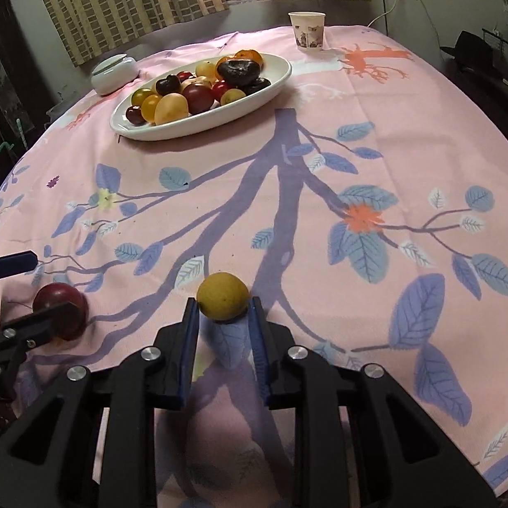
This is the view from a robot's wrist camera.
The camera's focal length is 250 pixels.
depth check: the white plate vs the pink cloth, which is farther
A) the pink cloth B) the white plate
B) the white plate
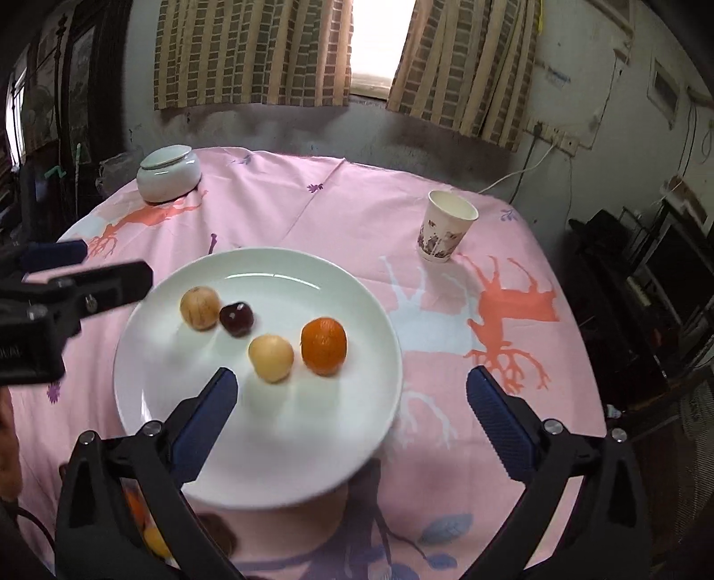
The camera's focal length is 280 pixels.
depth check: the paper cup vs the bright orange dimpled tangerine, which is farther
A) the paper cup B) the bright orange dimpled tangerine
A) the paper cup
